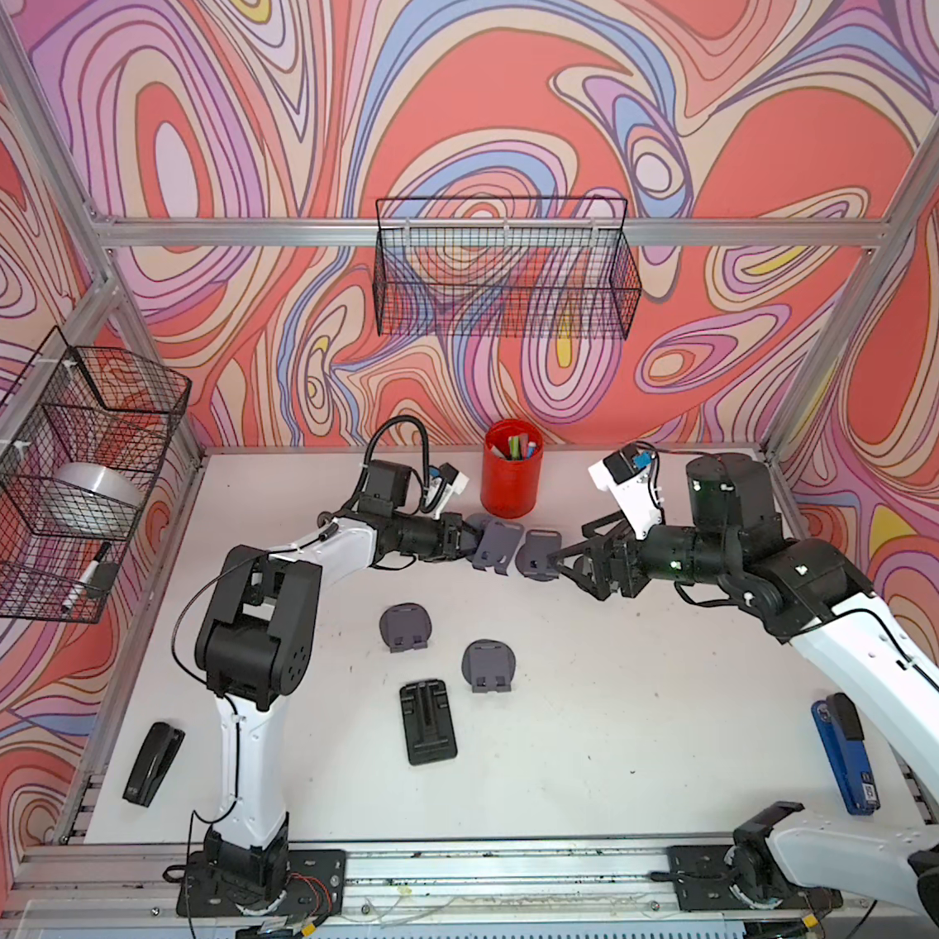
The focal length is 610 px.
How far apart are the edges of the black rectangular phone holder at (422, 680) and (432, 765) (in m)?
0.115
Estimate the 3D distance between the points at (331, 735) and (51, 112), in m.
0.915
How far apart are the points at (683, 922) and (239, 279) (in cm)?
110.0
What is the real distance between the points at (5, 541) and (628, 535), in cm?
71.1
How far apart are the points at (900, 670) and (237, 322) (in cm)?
102.7
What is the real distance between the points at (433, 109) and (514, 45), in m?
0.125
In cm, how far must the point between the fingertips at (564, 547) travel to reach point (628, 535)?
10.4
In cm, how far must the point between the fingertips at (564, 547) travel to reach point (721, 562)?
18.4
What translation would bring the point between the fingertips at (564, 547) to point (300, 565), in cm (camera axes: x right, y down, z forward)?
-27.4, 0.9, -12.7
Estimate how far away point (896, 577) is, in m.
0.929
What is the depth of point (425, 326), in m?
1.068
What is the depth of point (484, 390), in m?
1.166
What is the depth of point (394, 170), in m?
0.870
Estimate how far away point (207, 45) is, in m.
0.755
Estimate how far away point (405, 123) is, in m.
0.822
